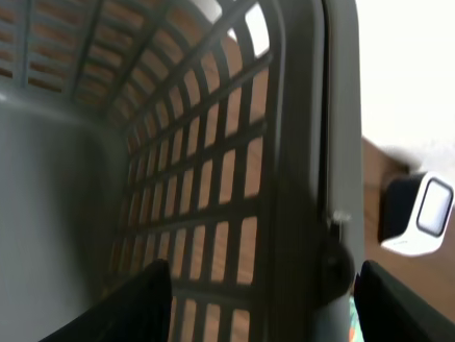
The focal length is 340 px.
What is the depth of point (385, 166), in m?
0.603
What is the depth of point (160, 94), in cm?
25.0
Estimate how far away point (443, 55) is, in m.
0.400
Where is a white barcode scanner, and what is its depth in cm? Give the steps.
Location: (418, 201)
Opposite edges: (382, 204), (447, 221)
Apparent span = √((447 - 382)² + (221 - 204)²) = 67 px
Real span ≈ 10.2 cm
Depth = focal length × real span / apparent span = 340 × 10.2 / 67 = 51.8 cm
